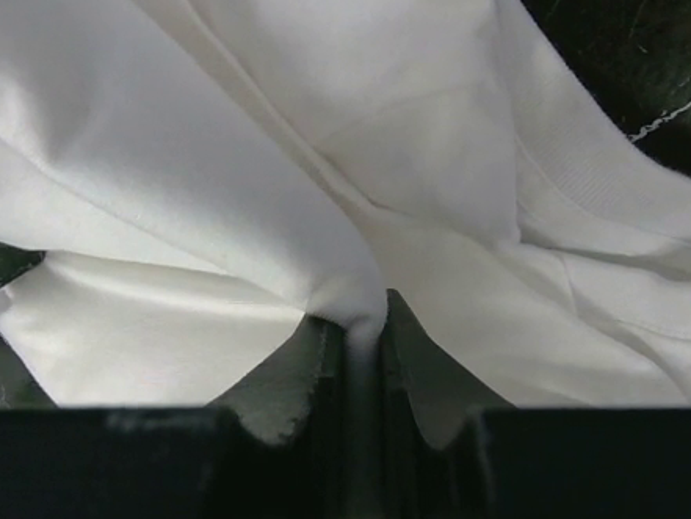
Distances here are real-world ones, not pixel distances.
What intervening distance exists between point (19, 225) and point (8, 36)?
0.195 ft

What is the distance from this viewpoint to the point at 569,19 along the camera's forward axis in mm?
119

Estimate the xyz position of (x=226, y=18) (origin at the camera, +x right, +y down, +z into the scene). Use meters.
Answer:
(-0.027, -0.054, 0.135)

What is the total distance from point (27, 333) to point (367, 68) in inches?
6.49

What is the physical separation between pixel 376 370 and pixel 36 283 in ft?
0.47

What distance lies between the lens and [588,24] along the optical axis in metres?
0.12

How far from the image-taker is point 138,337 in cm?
20.3

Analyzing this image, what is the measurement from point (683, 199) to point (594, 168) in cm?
2.0

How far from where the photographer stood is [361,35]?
0.416 feet

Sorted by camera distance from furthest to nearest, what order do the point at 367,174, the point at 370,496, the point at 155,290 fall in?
1. the point at 155,290
2. the point at 367,174
3. the point at 370,496

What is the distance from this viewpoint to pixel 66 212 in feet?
0.54

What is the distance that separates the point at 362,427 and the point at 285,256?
38 mm

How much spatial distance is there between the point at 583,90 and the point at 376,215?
0.178 ft

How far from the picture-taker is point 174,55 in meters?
0.14

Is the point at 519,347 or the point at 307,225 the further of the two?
the point at 519,347

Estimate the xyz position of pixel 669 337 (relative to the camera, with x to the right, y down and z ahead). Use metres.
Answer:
(0.078, 0.019, 0.146)

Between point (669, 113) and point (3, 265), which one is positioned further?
point (3, 265)

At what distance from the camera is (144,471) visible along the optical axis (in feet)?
0.11

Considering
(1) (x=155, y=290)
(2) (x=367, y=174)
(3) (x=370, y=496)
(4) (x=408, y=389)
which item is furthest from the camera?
(1) (x=155, y=290)

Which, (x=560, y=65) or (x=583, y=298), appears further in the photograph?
(x=583, y=298)

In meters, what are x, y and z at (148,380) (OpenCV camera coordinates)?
(-0.066, 0.040, 0.210)

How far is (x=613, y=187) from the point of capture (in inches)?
5.11

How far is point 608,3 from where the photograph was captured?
11.4cm
